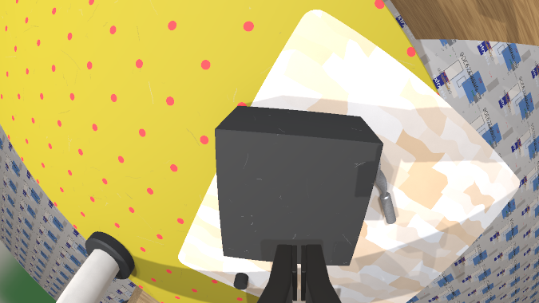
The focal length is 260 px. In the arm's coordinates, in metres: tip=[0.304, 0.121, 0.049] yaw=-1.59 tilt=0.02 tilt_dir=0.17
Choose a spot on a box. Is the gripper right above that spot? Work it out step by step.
Box: pixel (293, 181)
Where the gripper would land: (299, 188)
Offset right in the picture ≈ -0.003 m
Offset up in the picture ≈ 0.006 m
Picture right, in the arm's axes = (cos(yaw), sin(yaw)) = (cos(-1.59), sin(-1.59)) = (-0.019, -1.000)
Picture up, in the arm's axes = (-sin(yaw), cos(yaw)) = (1.000, -0.019)
Move = offset right × picture right + offset up × picture up = -0.003 × (-0.019, -1.000) + 0.006 × (1.000, -0.019) = (0.006, 0.003) m
Goal = tip + move = (0.304, 0.121) + (0.006, 0.003) = (0.310, 0.124) m
Distance to move = √(0.006² + 0.003²) = 0.007 m
Lined up (within 0.02 m)? 0.007 < 0.02, so yes
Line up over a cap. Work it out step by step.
Cap: pixel (240, 281)
Where the gripper would land: (299, 188)
Offset right in the picture ≈ -0.076 m
Offset up in the picture ≈ -0.177 m
Picture right, in the arm's axes = (cos(yaw), sin(yaw)) = (cos(-1.59), sin(-1.59)) = (-0.019, -1.000)
Picture up, in the arm's axes = (-sin(yaw), cos(yaw)) = (1.000, -0.019)
Move = offset right × picture right + offset up × picture up = -0.076 × (-0.019, -1.000) + (-0.177) × (1.000, -0.019) = (-0.176, 0.079) m
Goal = tip + move = (0.304, 0.121) + (-0.176, 0.079) = (0.128, 0.200) m
Distance to move = √((-0.176)² + 0.079²) = 0.193 m
Lined up before the move (within 0.02 m)? 0.193 ≥ 0.02, so no
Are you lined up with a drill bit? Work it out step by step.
Drill bit: pixel (385, 196)
Where the gripper would land: (299, 188)
Offset right in the picture ≈ 0.088 m
Offset up in the picture ≈ -0.047 m
Picture right, in the arm's axes = (cos(yaw), sin(yaw)) = (cos(-1.59), sin(-1.59)) = (-0.019, -1.000)
Picture up, in the arm's axes = (-sin(yaw), cos(yaw)) = (1.000, -0.019)
Move = offset right × picture right + offset up × picture up = 0.088 × (-0.019, -1.000) + (-0.047) × (1.000, -0.019) = (-0.049, -0.087) m
Goal = tip + move = (0.304, 0.121) + (-0.049, -0.087) = (0.255, 0.034) m
Distance to move = √((-0.049)² + (-0.087)²) = 0.100 m
Lined up (within 0.02 m)? 0.100 ≥ 0.02, so no
